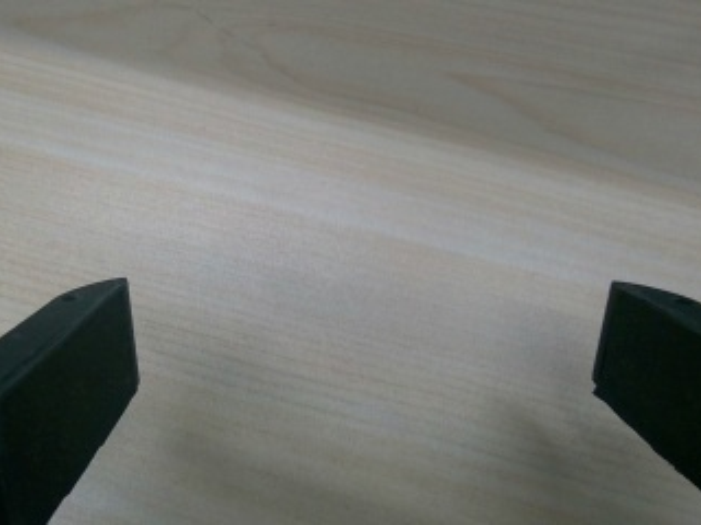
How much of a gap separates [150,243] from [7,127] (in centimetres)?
10.0

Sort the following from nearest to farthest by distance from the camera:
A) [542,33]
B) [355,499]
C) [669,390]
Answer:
[669,390] → [355,499] → [542,33]

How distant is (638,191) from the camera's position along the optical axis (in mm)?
212

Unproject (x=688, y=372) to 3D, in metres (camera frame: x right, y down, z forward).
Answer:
(0.056, 0.018, 0.082)

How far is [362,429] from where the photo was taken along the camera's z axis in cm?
15.5

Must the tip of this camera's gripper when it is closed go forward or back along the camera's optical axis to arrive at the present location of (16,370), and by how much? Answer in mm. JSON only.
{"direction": "back", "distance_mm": 52}

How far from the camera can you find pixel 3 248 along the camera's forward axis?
17.5cm

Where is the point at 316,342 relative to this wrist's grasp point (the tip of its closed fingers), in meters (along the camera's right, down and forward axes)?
(-0.013, 0.022, 0.055)

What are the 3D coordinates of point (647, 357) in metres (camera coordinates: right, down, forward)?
(0.054, 0.017, 0.089)

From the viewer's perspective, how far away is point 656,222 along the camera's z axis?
8.07 inches

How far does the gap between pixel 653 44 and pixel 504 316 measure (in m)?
0.20

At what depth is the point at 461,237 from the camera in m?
0.19

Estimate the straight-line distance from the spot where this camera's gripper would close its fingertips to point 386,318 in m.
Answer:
0.06

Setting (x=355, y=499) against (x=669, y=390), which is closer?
(x=669, y=390)

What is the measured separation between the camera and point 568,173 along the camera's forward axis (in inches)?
8.47

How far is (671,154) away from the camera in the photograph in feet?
0.74

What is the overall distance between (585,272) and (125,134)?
0.20m

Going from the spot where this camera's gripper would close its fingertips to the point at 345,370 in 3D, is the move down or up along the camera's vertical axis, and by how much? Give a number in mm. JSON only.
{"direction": "down", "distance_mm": 31}

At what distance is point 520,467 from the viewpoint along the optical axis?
0.502ft

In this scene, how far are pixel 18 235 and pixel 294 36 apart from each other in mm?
170

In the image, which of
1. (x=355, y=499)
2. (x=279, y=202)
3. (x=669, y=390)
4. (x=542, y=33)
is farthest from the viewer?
(x=542, y=33)

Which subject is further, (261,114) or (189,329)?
(261,114)

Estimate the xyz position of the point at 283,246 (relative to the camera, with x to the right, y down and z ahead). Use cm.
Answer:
(-2.6, -0.6, 18.6)

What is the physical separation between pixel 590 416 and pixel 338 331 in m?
0.09

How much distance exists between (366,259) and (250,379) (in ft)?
0.21

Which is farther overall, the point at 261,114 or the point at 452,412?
the point at 261,114

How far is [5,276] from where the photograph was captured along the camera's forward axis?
0.17 meters
